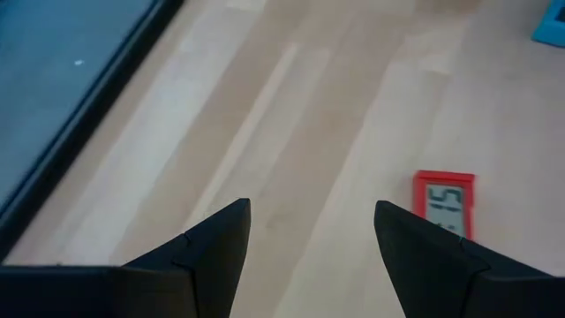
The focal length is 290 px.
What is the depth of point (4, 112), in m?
1.533
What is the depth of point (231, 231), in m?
0.081
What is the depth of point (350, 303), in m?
0.184
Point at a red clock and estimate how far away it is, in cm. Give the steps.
Position in the image: (444, 195)
Edge pixels: (413, 203), (472, 205)
Apparent size = sqrt((472 - 413)^2 + (205 - 203)^2) = 59 px
Real size ≈ 3.5 cm
Distance from the camera = focal length * real size / apparent size = 290 * 3.5 / 59 = 17.2 cm
